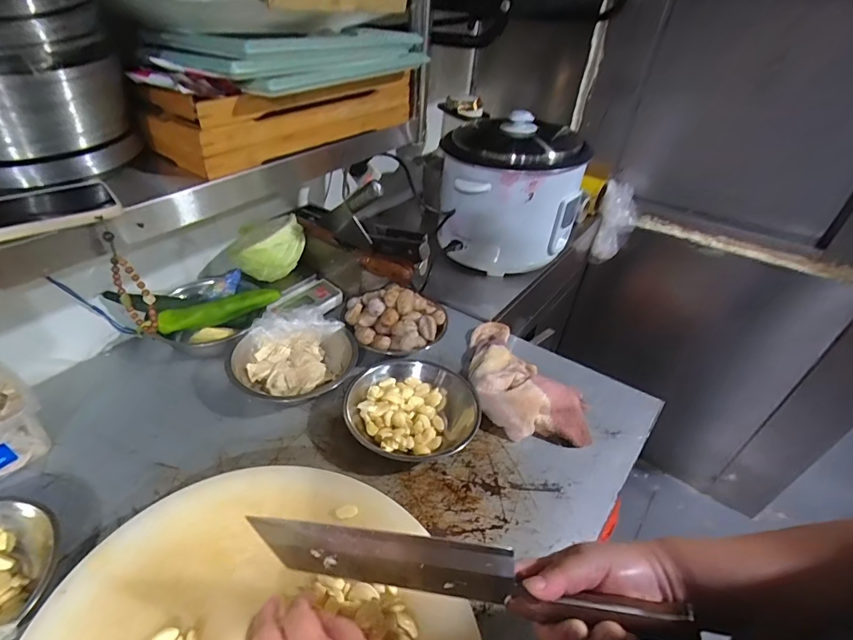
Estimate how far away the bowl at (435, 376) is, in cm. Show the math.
Opposite edges: (342, 410), (481, 410)
Actual size ≈ 20.4 cm
Size in pixels = 481 − 342 = 139 px
Focal length ≈ 440 px
Distance = focal length × actual size / size in pixels = 440 × 20.4 / 139 = 64.6 cm
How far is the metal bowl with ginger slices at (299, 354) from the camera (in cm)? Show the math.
Opposite edges: (229, 355), (357, 355)
Actual size ≈ 21.0 cm
Size in pixels = 357 − 229 = 128 px
Distance = focal length × actual size / size in pixels = 440 × 21.0 / 128 = 72.2 cm
